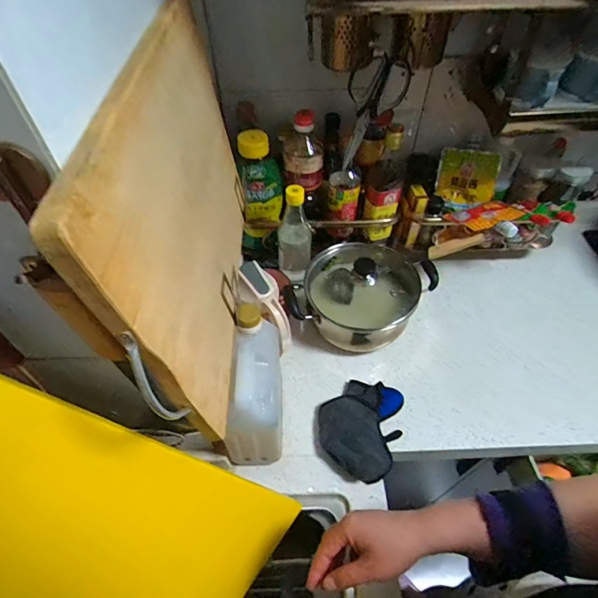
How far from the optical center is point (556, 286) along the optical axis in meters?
0.84

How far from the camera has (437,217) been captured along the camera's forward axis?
2.582ft

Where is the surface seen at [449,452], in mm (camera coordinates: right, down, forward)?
(248, 252, 638)

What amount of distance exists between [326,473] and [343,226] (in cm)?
46.5

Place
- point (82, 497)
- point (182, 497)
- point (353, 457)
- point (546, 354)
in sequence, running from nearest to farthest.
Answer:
point (82, 497)
point (182, 497)
point (353, 457)
point (546, 354)

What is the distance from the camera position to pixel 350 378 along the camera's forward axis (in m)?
0.71

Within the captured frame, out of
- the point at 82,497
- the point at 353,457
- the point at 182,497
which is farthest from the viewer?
the point at 353,457

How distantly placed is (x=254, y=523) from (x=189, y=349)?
13.17 inches

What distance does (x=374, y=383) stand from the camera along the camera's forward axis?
2.318 feet

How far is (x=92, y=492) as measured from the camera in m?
0.39

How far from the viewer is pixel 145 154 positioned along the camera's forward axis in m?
0.29

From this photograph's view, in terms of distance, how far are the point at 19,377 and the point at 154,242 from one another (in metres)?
0.17

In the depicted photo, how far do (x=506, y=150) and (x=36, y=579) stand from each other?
0.92 meters

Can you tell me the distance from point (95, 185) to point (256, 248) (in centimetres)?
61.4

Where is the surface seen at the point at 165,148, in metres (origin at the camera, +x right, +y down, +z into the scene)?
(-0.116, -0.131, 0.339)

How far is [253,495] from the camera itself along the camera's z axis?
52.0cm

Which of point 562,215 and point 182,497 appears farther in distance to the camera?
point 562,215

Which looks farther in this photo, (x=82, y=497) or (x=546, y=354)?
(x=546, y=354)

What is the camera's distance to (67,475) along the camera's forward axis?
0.36 meters

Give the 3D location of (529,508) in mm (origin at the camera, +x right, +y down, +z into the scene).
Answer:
(240, 219, 406)

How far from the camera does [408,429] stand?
656 millimetres

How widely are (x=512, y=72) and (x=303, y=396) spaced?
0.66 meters

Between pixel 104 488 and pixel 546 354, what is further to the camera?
pixel 546 354
